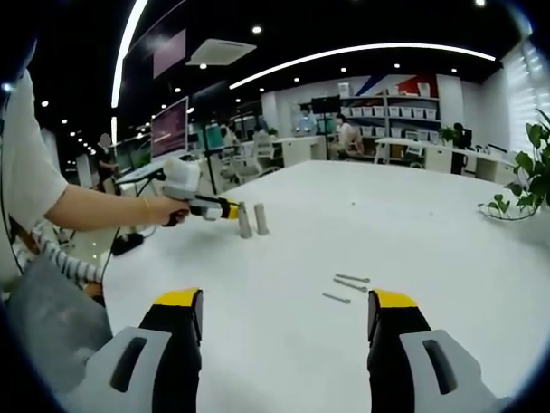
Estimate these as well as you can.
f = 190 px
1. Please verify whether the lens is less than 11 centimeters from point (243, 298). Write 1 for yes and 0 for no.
0
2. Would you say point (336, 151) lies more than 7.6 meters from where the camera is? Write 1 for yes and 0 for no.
0
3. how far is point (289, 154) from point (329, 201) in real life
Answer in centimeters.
329.2 centimeters
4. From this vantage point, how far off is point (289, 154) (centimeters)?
365.2 centimeters
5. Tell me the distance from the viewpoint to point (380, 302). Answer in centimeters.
11.3 centimeters
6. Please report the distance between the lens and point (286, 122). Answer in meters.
5.897 meters
